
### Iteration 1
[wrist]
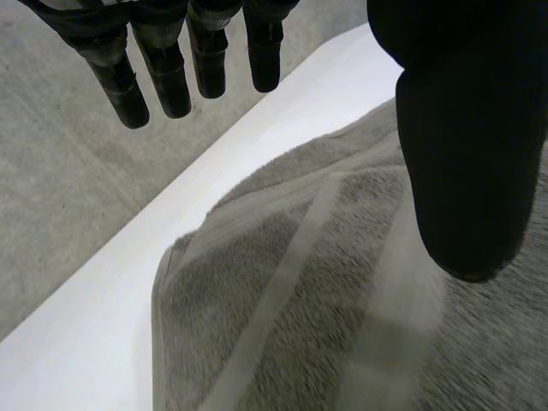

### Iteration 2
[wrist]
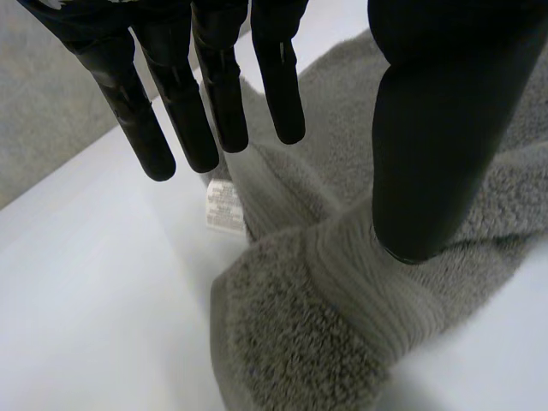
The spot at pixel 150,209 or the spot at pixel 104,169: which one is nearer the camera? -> the spot at pixel 150,209
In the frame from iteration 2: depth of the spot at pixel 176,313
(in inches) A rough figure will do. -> 9 inches
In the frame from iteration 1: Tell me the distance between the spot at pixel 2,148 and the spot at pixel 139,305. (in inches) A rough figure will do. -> 13 inches
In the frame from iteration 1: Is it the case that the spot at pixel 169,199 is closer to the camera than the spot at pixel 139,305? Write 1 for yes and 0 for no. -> 0
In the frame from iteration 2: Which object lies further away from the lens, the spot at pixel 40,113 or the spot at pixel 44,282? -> the spot at pixel 40,113
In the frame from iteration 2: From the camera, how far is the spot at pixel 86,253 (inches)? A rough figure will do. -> 13 inches
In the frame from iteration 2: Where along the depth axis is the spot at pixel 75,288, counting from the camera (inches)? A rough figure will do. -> 12 inches
